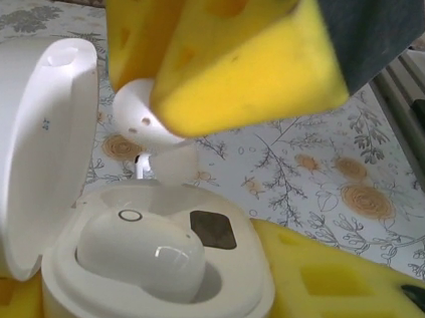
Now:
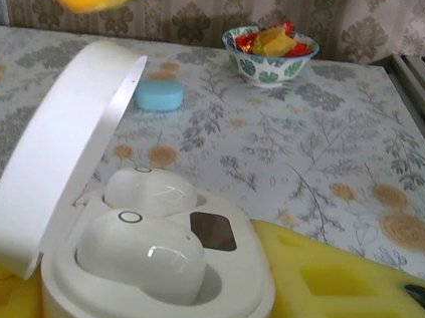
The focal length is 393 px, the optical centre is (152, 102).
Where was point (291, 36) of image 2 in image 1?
hidden
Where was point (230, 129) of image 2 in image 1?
hidden
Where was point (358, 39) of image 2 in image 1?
hidden
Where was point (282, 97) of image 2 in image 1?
hidden
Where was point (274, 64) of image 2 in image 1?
hidden
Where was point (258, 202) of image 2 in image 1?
[226, 169]
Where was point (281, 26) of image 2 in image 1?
hidden
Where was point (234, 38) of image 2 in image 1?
hidden
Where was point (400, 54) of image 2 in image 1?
hidden
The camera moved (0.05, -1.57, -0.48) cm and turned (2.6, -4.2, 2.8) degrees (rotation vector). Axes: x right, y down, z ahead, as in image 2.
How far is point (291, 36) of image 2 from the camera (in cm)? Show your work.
Match in image 1: hidden, so can't triangulate
Depth ≈ 53.4 cm
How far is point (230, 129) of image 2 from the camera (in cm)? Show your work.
Match in image 1: hidden, so can't triangulate
Depth ≈ 42.3 cm
